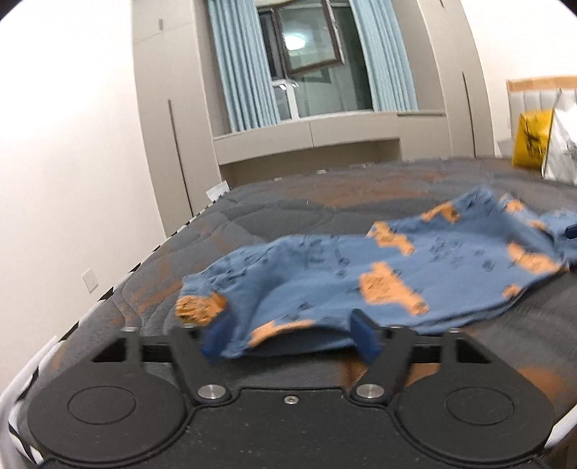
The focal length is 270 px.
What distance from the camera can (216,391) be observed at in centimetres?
6.2

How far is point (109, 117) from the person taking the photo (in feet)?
4.02

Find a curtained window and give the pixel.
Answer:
[314, 61]

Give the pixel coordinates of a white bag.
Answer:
(563,144)

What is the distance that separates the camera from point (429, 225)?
11.95 inches

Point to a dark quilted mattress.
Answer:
(289, 209)

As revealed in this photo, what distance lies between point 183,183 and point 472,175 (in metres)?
1.74

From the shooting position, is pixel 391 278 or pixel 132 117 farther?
pixel 132 117

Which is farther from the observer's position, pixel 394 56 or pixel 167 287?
pixel 394 56

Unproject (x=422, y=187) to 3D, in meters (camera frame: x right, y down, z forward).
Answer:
(0.357, -0.171, 0.669)

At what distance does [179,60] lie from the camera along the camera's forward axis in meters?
1.45

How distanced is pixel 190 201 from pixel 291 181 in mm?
981

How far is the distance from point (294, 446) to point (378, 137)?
1.97 metres

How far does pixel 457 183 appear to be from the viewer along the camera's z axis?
67.7cm

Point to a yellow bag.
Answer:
[534,141]

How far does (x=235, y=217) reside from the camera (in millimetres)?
666

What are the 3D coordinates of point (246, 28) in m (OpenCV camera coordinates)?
(-0.399, -1.905, 1.724)

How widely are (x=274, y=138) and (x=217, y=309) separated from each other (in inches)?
67.90

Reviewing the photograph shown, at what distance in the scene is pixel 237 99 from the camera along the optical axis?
1960mm

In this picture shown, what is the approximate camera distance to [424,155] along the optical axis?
1.78m
